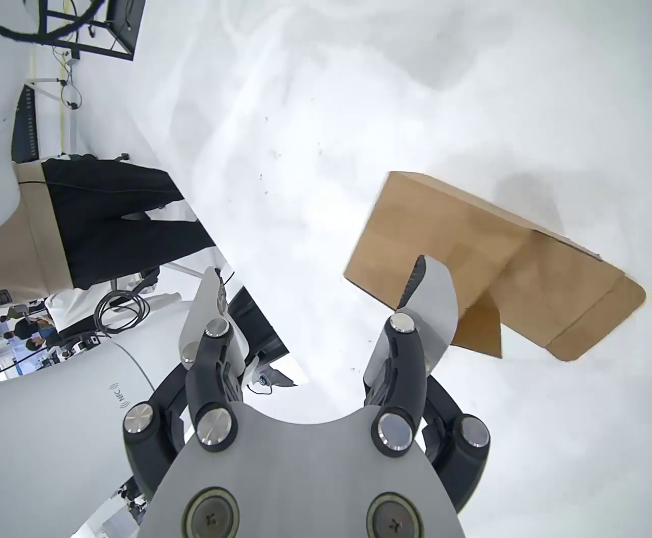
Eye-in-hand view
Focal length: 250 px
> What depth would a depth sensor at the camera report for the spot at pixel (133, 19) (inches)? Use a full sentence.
The estimated depth of the spot at pixel (133, 19) from the camera is 43.1 inches.
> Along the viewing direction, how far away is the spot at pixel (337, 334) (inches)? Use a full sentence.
The spot at pixel (337, 334) has a depth from the camera of 12.6 inches.
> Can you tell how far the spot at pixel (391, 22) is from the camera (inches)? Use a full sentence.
Looking through the camera, the spot at pixel (391, 22) is about 7.0 inches away.
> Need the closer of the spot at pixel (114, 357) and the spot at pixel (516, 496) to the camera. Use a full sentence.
When the spot at pixel (114, 357) and the spot at pixel (516, 496) are compared by distance to the camera, the closer is the spot at pixel (516, 496).
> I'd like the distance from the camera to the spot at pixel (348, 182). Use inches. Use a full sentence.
The estimated depth of the spot at pixel (348, 182) from the camera is 9.6 inches.
